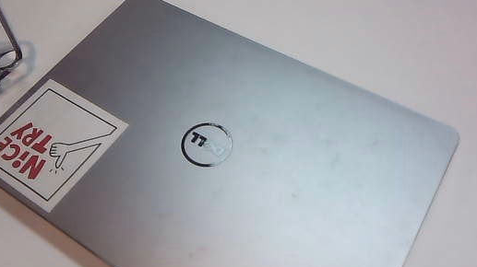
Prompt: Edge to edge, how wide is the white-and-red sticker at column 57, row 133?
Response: 8.9cm

